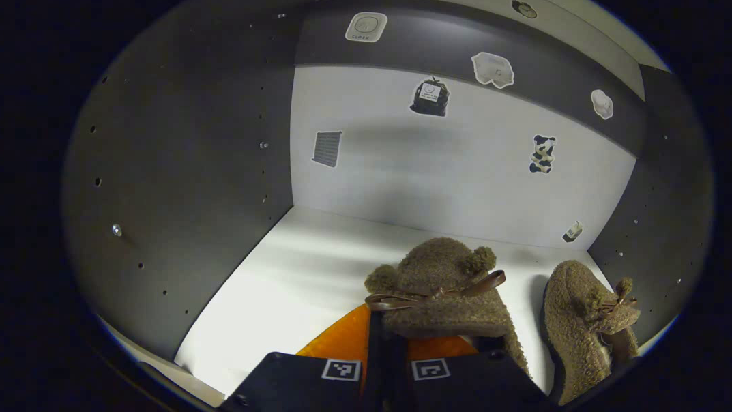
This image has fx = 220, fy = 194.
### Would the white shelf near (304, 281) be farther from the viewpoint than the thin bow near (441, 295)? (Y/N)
Y.

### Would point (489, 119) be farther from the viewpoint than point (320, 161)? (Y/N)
N.

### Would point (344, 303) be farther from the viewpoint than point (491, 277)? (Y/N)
Y.

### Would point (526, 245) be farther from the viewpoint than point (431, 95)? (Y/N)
Y.

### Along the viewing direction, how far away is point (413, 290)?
11.0cm.

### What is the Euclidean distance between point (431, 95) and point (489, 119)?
6.4cm.

